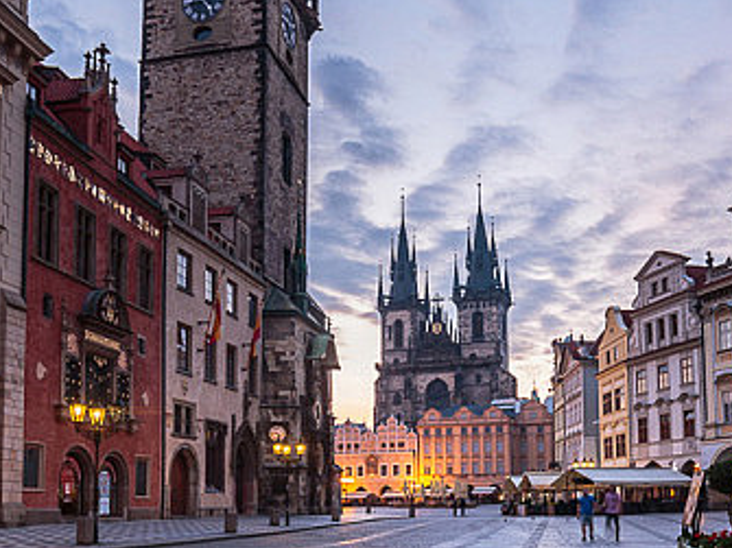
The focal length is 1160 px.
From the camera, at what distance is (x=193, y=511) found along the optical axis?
4664 centimetres

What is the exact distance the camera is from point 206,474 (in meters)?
48.0

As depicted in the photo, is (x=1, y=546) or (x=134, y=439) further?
(x=134, y=439)

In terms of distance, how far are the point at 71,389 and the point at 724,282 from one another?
32.1m

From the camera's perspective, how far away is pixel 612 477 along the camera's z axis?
51.5 metres

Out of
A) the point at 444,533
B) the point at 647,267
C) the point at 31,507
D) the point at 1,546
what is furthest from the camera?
the point at 647,267

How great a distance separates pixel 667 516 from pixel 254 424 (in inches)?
861

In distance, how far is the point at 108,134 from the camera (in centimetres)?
4003

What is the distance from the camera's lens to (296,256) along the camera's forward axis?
62.9m

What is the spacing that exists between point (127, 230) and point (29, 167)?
764 centimetres

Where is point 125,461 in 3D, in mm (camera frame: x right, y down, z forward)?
(-8254, 6445, 39774)

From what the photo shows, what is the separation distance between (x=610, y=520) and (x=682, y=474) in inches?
766

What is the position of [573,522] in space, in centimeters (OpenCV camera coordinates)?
(924, 1109, 5182)

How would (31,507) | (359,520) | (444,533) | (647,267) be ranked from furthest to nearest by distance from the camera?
(647,267), (359,520), (444,533), (31,507)

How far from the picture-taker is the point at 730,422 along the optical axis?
54841 millimetres

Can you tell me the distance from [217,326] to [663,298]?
2750 centimetres

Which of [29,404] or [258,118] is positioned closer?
[29,404]

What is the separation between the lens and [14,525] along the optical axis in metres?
30.5

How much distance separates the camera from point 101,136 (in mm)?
39682

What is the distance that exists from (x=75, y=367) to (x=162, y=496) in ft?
29.8

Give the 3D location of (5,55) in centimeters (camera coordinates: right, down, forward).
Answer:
(-1014, -615, 3251)

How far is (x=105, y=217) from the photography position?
38.8m

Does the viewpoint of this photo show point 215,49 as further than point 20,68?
Yes
